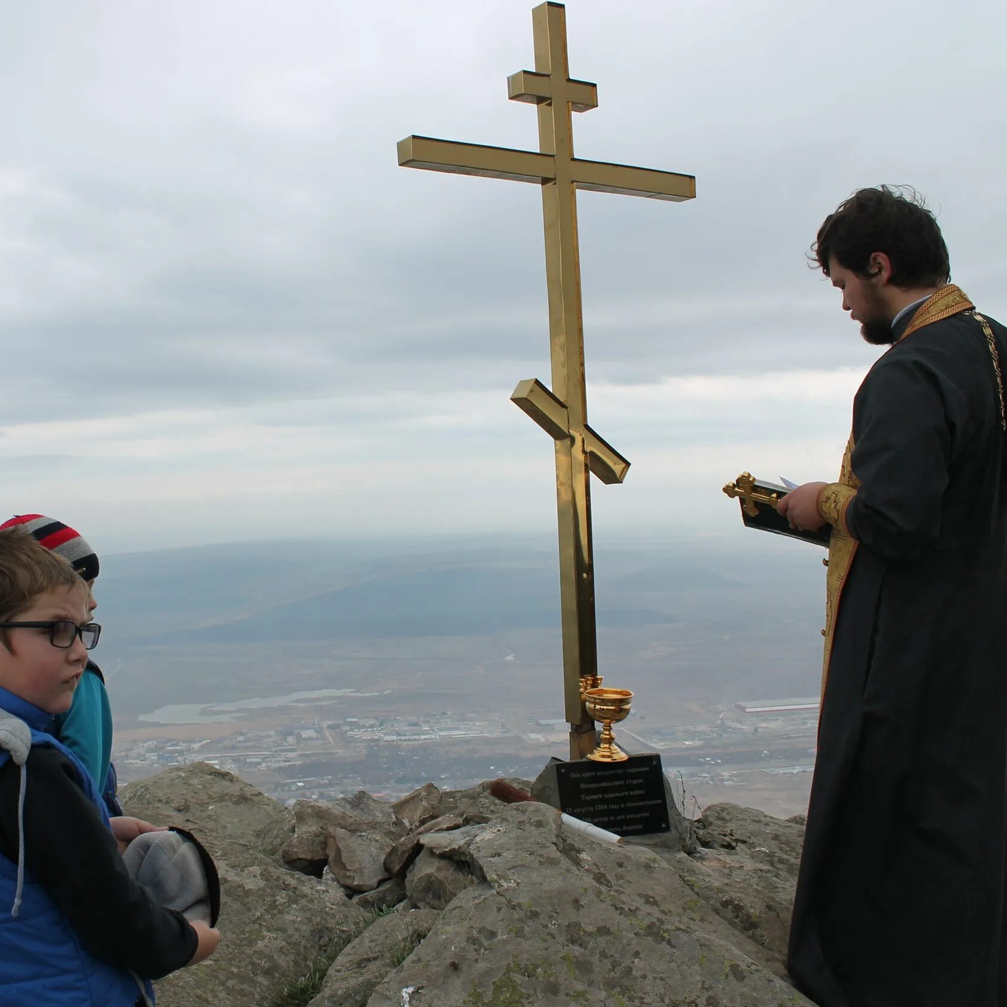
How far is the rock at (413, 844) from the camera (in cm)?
373.4
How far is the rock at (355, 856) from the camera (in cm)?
391.8
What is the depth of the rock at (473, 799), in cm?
438.3
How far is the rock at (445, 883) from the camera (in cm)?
336.1
